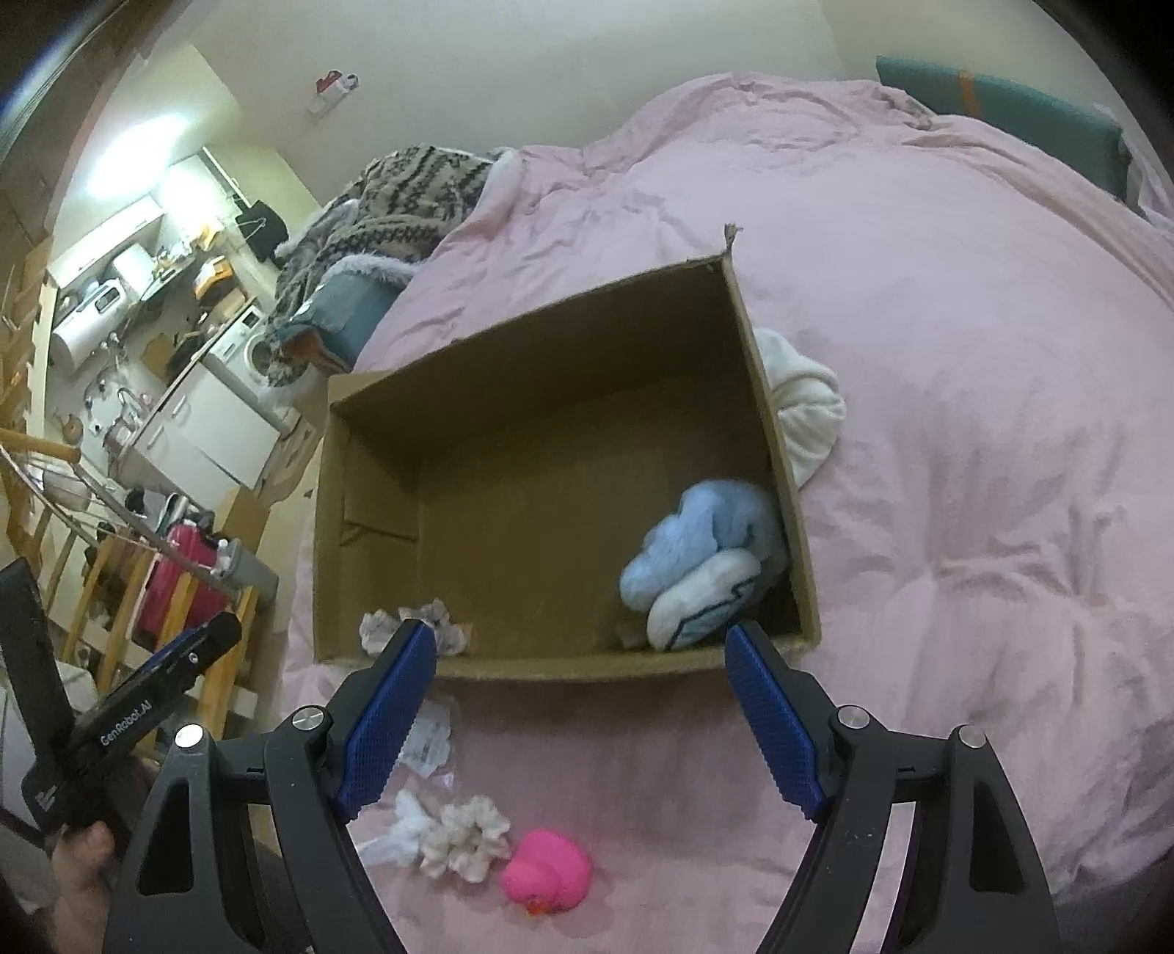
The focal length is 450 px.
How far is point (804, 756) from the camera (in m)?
0.064
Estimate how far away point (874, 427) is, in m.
0.263
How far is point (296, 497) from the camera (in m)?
1.843
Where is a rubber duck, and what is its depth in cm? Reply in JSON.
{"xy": [549, 872], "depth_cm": 17.2}
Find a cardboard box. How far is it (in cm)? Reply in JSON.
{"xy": [382, 529], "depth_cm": 32.4}
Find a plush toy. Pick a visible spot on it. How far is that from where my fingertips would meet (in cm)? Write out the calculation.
Where the fingertips would meet: at (587, 633), depth ≈ 12.9 cm
Plush toy: at (705, 566), depth ≈ 20.3 cm
Forward = object depth - fingertip depth = 20.3 - 12.9 = 7.4 cm
Right of the fingertips ≈ 5.5 cm
Down from the fingertips ≈ -1.0 cm
Straight-line distance = √(forward² + right² + down²) = √(7.4² + 5.5² + (-1.0)²) = 9.3 cm
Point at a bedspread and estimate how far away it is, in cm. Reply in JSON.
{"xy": [954, 368], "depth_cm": 24.8}
